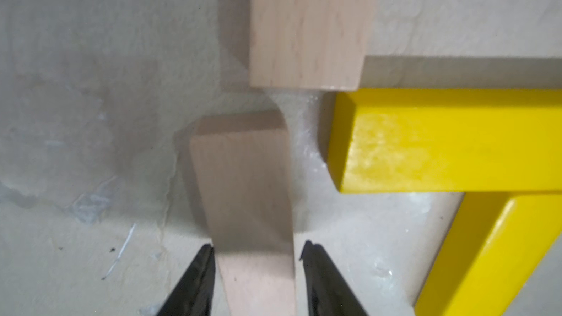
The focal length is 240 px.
[request] How far away from the viewer does the yellow bars at [469, 143] sit? Tell me briefly.
[reply] 7.1 cm or so.
[request] In the left-right direction, how far is the yellow bars at [469, 143] from the fingers? Tell me briefly.
[reply] Approximately 6.0 cm right.
[request] vertical offset, wrist-cam image, gripper line to the yellow bars at [469, 143]
Answer in a sentence.
[reply] Offset is 5.1 cm up.
